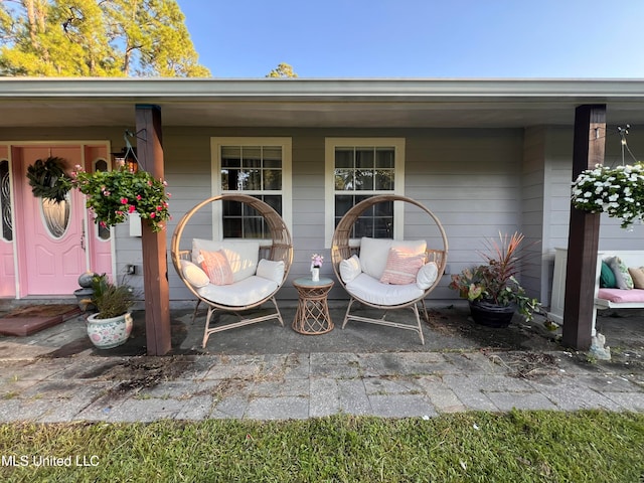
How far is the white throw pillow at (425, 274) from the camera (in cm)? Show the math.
Opposite edges: (434, 261), (420, 289)
Actual size: about 29.3 cm
Size in the image = sqrt((434 - 420)^2 + (289 - 261)^2) = 31 px
Focal length: about 290 px
Depth = focal length * actual size / size in the image = 290 * 29.3 / 31 = 274.1 cm
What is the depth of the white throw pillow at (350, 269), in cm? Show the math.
Opposite edges: (342, 259), (351, 282)
Actual size: about 25.1 cm
Size in the image = sqrt((351 - 342)^2 + (282 - 259)^2) = 25 px
Depth = focal length * actual size / size in the image = 290 * 25.1 / 25 = 291.2 cm
